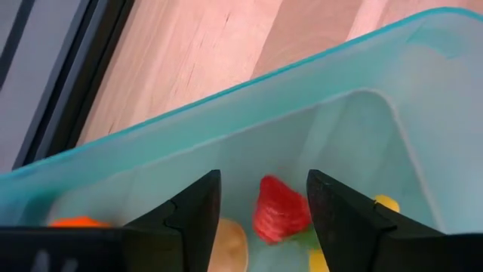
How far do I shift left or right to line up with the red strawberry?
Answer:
right 0.008m
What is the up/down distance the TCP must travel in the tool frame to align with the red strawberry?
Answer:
down 0.017m
